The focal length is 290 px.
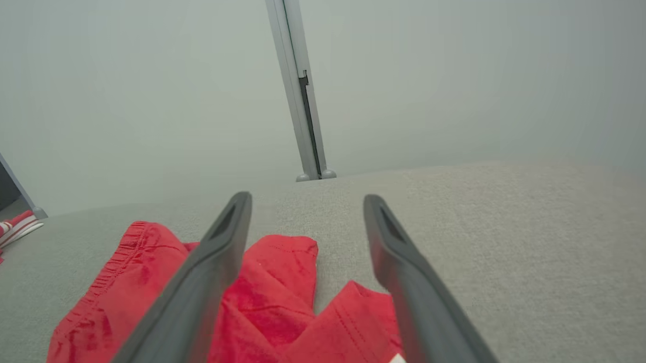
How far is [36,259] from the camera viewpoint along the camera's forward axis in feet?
1.221

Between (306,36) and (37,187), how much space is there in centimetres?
100.0

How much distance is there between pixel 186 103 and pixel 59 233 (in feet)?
1.290

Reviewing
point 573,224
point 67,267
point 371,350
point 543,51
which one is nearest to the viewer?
point 371,350

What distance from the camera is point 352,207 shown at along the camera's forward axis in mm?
353

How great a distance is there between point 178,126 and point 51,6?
1.284 ft

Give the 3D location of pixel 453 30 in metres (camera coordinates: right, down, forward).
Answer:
(0.263, -0.306, 0.585)

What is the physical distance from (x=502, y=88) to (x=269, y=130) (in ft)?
1.747

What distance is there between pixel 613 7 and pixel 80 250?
3.295ft

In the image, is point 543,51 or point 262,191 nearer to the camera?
point 262,191

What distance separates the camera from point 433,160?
0.715m

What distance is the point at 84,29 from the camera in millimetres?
635

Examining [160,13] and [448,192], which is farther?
[160,13]

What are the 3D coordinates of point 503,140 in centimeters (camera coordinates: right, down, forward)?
(42.2, -9.7, 67.7)

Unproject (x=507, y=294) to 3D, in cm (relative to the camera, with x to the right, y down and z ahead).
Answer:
(13.8, 8.4, 21.4)

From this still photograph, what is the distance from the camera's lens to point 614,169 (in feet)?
1.149

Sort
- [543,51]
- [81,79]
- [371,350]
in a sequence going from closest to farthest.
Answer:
[371,350] → [543,51] → [81,79]

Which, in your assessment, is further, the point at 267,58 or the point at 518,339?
the point at 267,58

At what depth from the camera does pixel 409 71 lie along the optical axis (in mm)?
629

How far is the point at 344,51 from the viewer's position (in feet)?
2.039

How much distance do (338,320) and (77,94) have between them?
0.909m

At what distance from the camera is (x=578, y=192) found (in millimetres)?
314

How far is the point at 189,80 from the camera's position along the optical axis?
2.203 ft
